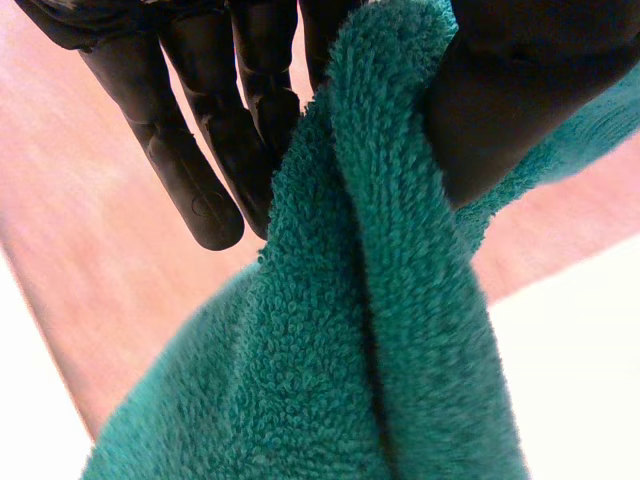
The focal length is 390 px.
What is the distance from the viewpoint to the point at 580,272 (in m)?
0.759

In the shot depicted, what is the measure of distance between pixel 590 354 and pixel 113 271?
2.506 ft

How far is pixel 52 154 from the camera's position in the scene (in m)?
0.621

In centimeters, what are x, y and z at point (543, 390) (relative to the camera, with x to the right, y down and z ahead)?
(33.5, 22.1, 58.5)

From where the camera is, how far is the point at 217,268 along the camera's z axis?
26.30 inches

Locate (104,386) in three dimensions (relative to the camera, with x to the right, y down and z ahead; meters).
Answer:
(-0.359, 0.238, 0.645)

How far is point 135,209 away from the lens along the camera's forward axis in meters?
0.644

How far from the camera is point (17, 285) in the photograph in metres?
0.613

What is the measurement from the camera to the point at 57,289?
2.066 feet

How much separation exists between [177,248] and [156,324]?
0.132 m

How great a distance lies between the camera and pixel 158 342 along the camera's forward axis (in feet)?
2.153

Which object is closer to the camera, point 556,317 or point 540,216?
point 556,317

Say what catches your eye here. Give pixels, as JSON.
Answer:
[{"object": "bunched cloth", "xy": [350, 330]}]

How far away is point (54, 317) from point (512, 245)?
2.691 feet

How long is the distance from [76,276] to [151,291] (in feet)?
0.392

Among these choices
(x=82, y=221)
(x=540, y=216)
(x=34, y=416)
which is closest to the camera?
(x=34, y=416)

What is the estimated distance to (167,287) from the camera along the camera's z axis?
656mm

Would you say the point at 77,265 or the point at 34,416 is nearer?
the point at 34,416
